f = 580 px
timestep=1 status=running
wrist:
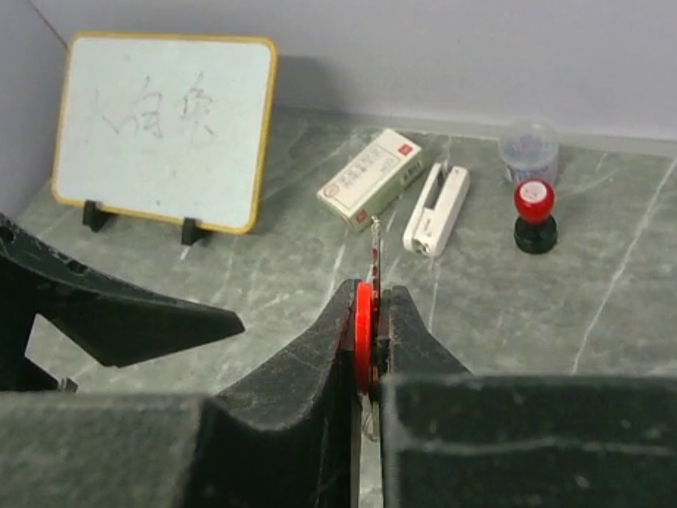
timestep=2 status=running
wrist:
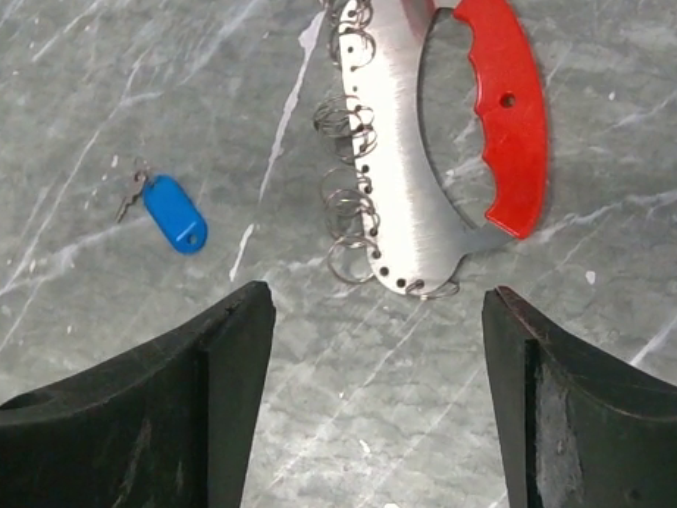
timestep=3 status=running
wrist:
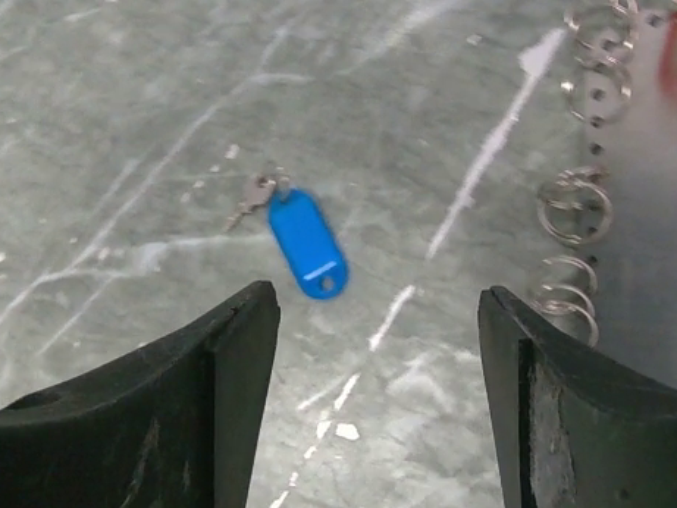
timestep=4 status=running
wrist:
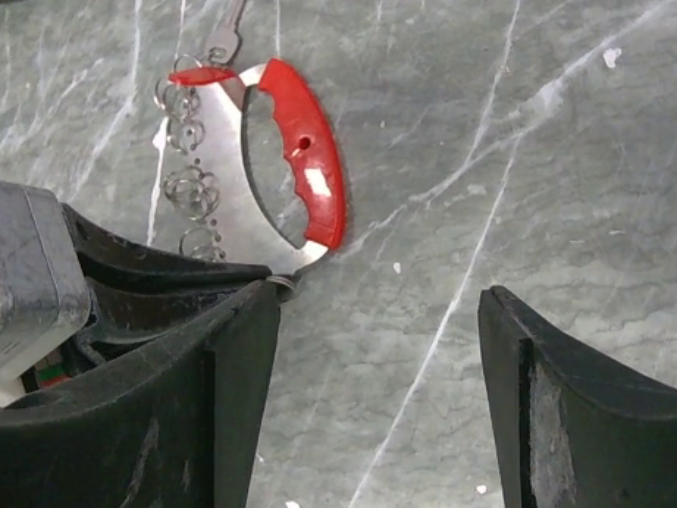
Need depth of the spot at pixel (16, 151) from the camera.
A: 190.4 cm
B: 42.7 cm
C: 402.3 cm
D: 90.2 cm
B
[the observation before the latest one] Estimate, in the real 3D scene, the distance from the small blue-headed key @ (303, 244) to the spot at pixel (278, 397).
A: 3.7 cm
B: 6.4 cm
B
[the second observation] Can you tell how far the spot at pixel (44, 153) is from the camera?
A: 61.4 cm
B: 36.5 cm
B
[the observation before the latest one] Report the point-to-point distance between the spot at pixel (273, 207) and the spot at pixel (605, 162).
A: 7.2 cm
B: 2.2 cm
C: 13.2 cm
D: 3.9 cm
C
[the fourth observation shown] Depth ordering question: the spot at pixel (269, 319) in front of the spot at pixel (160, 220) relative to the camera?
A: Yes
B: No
A
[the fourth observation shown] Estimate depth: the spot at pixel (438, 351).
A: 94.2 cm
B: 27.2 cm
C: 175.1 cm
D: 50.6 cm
B
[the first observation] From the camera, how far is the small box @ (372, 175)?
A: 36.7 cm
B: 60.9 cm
B
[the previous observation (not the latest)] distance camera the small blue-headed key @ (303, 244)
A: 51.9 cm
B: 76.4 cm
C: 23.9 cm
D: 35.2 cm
C
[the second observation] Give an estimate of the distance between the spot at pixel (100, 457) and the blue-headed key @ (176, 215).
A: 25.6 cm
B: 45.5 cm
A
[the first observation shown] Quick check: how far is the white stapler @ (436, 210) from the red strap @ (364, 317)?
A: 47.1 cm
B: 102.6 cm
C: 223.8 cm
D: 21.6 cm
A
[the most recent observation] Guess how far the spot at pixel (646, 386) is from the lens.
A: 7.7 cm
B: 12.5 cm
A
